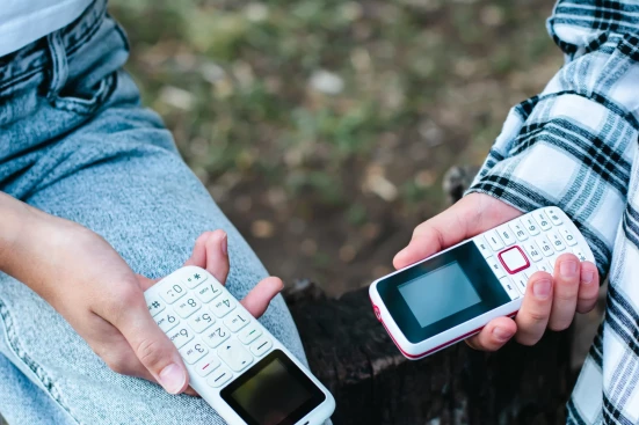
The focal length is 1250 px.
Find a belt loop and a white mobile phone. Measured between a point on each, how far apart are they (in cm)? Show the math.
Belt loop: pixel (57, 64), depth ≈ 71.3 cm
White mobile phone: pixel (472, 280), depth ≈ 68.6 cm
Difference in the image plane ≈ 26.6 cm
Depth difference = 71.3 - 68.6 = 2.7 cm
Total distance = √(difference in the image plane² + depth difference²) = √(26.6² + 2.7²) = 26.7 cm
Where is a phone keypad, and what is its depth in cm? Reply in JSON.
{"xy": [208, 327], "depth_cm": 67.5}
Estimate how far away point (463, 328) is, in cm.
67.2
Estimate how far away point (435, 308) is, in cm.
67.7
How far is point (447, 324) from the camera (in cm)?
67.3
